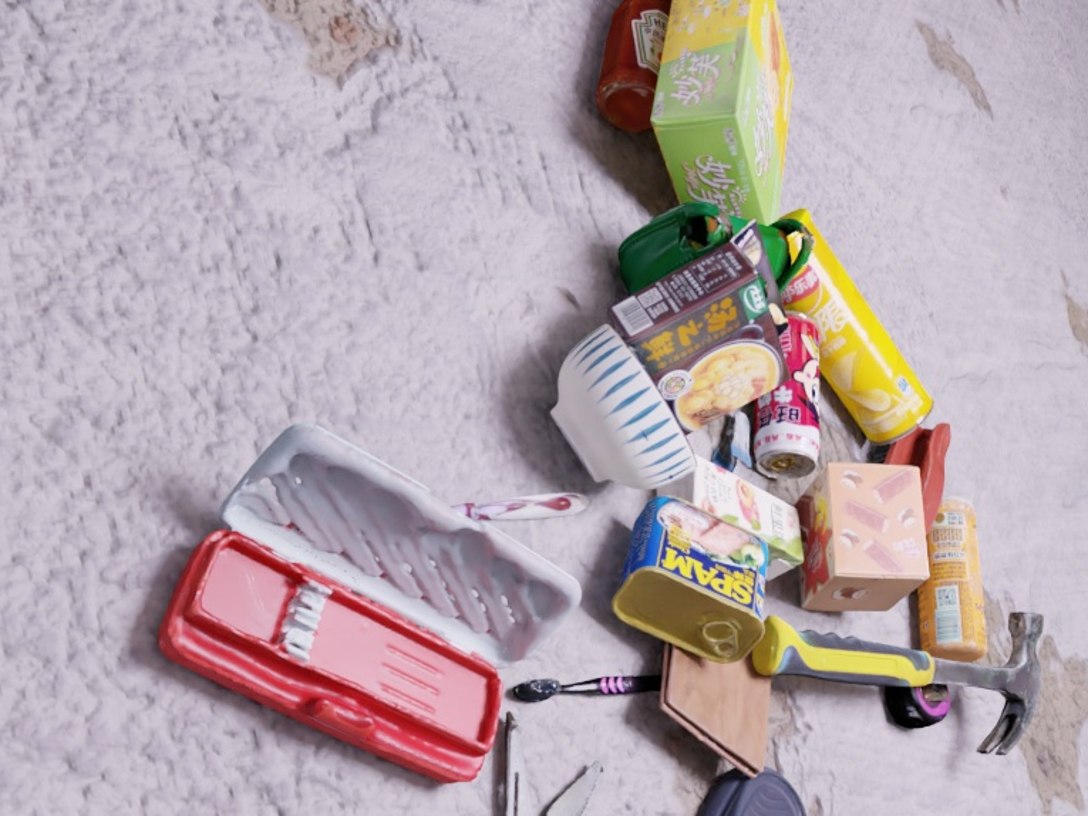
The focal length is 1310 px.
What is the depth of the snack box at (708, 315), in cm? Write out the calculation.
Opposite edges: (611, 326), (760, 237)
Actual size ~ 12.5 cm
Apparent size = sqrt((760 - 611)**2 + (326 - 237)**2) = 174 px
Depth = focal length * actual size / apparent size = 1310 * 12.5 / 174 = 94.1 cm
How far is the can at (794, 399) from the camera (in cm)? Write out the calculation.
Opposite edges: (787, 312), (787, 478)
Actual size ~ 13.7 cm
Apparent size = 478 - 312 = 166 px
Depth = focal length * actual size / apparent size = 1310 * 13.7 / 166 = 108.1 cm
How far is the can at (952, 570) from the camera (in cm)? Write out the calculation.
Opposite edges: (945, 498), (958, 661)
Actual size ~ 14.7 cm
Apparent size = sqrt((958 - 945)**2 + (661 - 498)**2) = 164 px
Depth = focal length * actual size / apparent size = 1310 * 14.7 / 164 = 117.4 cm
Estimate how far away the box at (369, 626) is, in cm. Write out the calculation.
Opposite edges: (189, 556), (497, 732)
Actual size ~ 19.6 cm
Apparent size = sqrt((497 - 189)**2 + (732 - 556)**2) = 355 px
Depth = focal length * actual size / apparent size = 1310 * 19.6 / 355 = 72.3 cm
